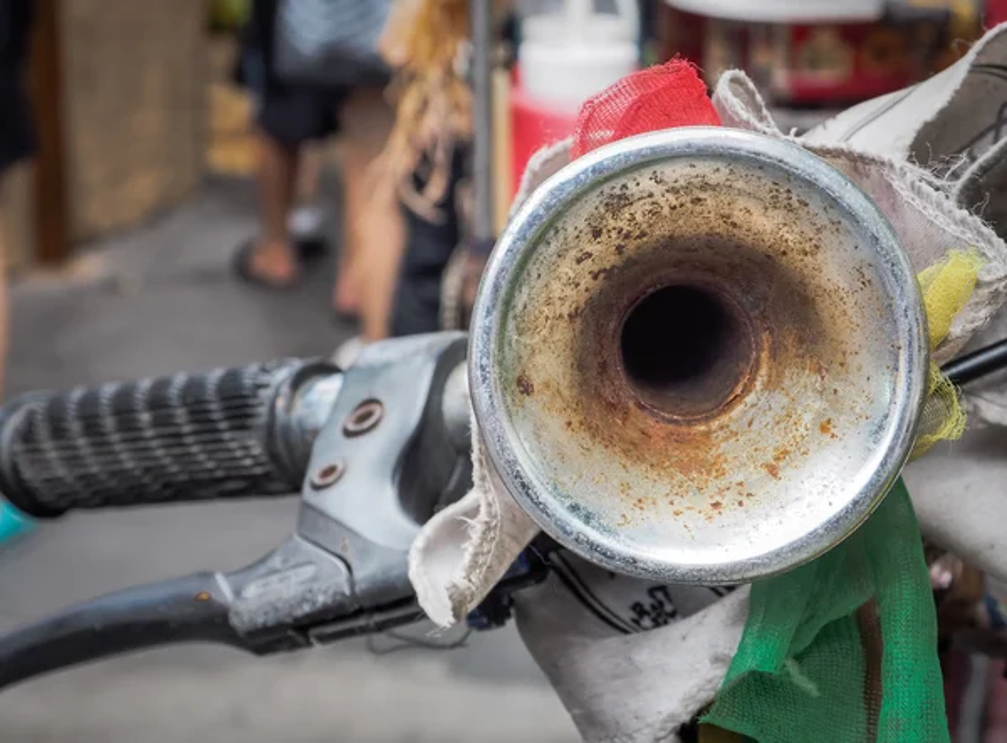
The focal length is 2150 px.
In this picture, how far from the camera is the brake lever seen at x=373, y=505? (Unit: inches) The camera is 17.3 in from the brake lever seen at x=373, y=505.
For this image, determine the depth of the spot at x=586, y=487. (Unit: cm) That's 38.6 cm.
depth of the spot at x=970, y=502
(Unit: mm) About 416 mm from the camera.
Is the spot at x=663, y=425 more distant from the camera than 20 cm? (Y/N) Y
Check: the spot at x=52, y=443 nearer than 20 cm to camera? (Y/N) N
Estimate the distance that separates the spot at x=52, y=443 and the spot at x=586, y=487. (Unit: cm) I'd say 17.8 cm.
